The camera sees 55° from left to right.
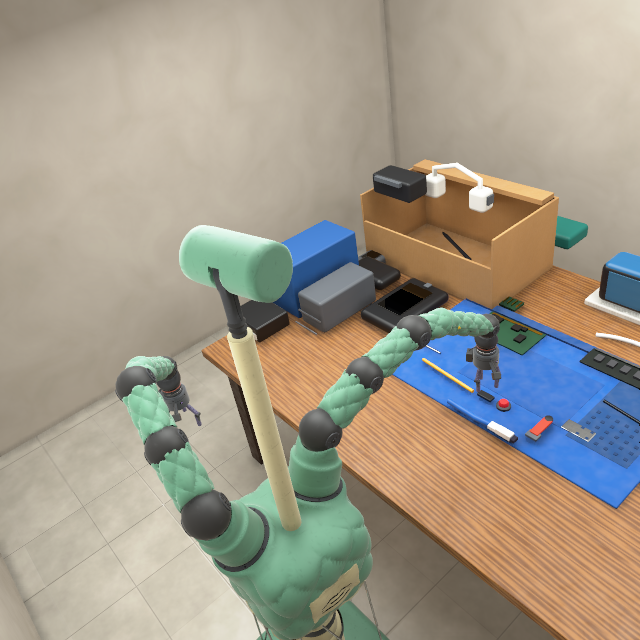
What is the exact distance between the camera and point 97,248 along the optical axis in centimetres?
331.8

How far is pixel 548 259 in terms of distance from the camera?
280.3cm

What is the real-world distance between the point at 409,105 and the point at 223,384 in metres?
2.282

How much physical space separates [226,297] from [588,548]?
1289 millimetres

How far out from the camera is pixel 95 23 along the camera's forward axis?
289.1cm

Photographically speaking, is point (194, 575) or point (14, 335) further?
point (14, 335)

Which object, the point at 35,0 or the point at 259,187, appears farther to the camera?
the point at 259,187

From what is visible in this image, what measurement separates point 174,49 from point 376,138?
1.662 m

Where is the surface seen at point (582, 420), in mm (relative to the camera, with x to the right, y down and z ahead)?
(895, 343, 2079)

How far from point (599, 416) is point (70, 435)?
2767 mm

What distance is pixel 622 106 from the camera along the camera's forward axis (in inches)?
122.06

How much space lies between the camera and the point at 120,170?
10.623ft

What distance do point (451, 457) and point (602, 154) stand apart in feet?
7.042

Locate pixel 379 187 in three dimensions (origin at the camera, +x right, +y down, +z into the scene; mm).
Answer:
(283, -630, 2900)

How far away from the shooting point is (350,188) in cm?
438.4

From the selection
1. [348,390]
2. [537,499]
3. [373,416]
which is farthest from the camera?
[373,416]

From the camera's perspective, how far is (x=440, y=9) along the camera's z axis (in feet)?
11.964

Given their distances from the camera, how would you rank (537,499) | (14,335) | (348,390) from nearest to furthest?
(348,390) < (537,499) < (14,335)

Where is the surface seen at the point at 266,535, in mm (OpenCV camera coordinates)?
(-136, 546, 1547)

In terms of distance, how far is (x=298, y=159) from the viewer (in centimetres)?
398.0

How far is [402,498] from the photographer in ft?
6.380

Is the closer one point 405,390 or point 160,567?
point 405,390

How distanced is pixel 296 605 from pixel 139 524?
64.66 inches
